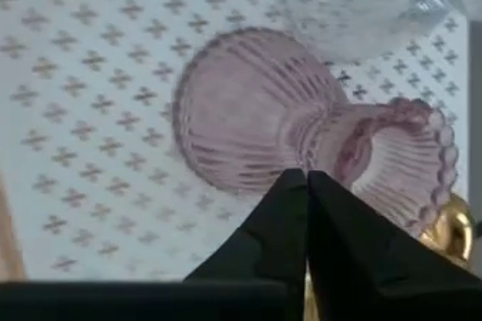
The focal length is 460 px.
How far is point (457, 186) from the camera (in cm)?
24.9
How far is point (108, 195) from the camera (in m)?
0.175
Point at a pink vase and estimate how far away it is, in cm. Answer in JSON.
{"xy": [269, 120], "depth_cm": 18.8}
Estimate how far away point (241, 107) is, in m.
0.186
